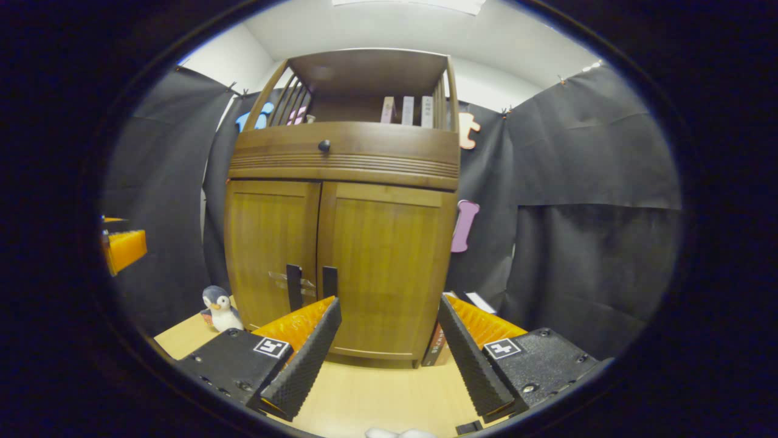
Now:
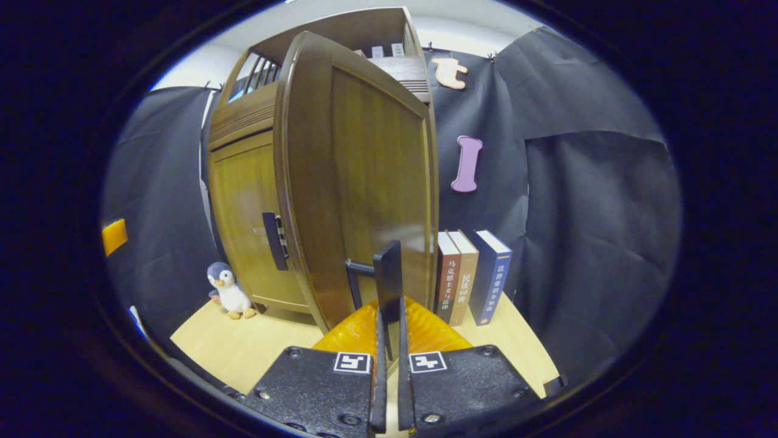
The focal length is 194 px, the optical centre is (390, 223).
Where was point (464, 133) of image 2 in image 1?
[465, 197]
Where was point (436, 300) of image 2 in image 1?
[429, 345]
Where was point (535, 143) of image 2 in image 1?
[527, 209]
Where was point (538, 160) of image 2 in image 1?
[527, 225]
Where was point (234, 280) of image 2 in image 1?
[230, 306]
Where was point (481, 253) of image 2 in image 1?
hidden
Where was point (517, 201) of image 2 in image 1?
[502, 261]
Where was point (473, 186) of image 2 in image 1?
[464, 247]
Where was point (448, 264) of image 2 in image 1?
hidden
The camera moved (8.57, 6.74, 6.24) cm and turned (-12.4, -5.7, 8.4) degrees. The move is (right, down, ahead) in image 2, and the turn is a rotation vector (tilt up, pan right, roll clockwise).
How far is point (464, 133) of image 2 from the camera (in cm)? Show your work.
Same point in image 1: (465, 197)
Lens distortion: too large to triangulate
Estimated depth ≈ 79.3 cm
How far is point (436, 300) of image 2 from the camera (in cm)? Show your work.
Same point in image 1: (429, 345)
Lens distortion: too large to triangulate
Estimated depth ≈ 45.4 cm
